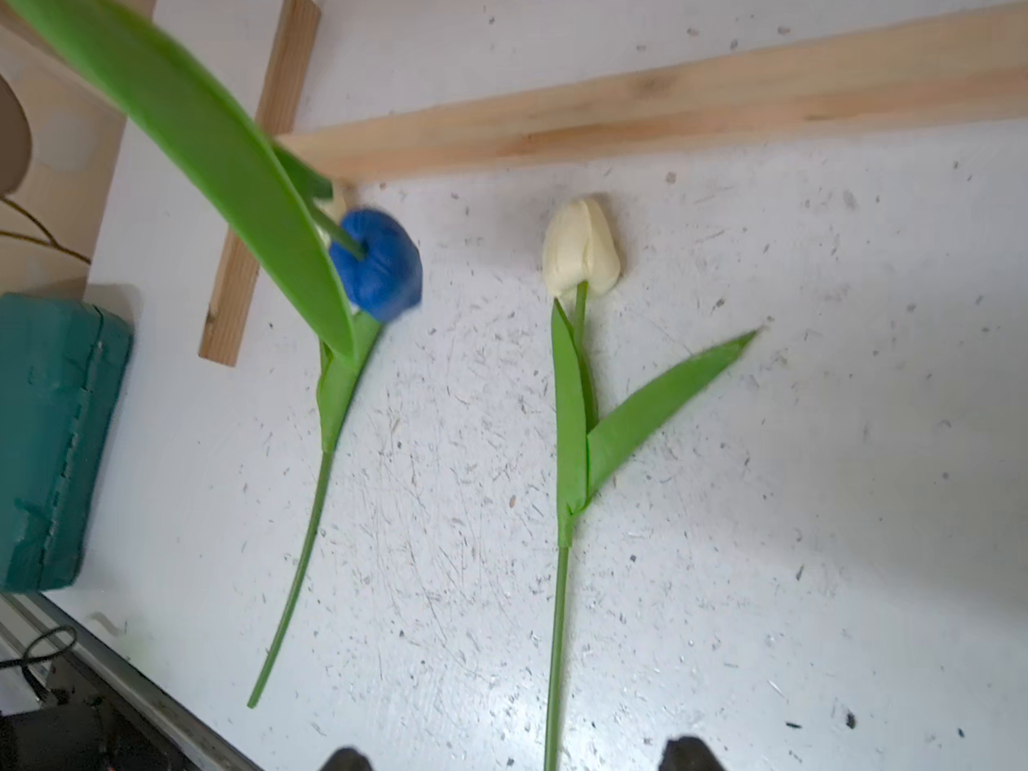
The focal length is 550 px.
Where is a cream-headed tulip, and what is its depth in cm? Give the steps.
Pixel: (580, 248)
Endpoints: (543, 261), (612, 239)
Size in the image = √((612 - 543)² + (261 - 239)²) = 72 px
Physical size ≈ 3.3 cm
Depth = focal length × physical size / size in the image = 550 × 3.3 / 72 = 25.2 cm
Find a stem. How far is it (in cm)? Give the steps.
Pixel: (325, 469)
Endpoints: (257, 702), (333, 451)
Size in the image = √((333 - 257)² + (702 - 451)²) = 262 px
Physical size ≈ 16.1 cm
Depth = focal length × physical size / size in the image = 550 × 16.1 / 262 = 33.8 cm
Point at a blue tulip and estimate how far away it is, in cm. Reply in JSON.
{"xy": [384, 279], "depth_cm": 19.6}
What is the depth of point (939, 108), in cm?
20.5
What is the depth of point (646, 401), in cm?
24.2
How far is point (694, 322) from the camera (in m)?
0.248
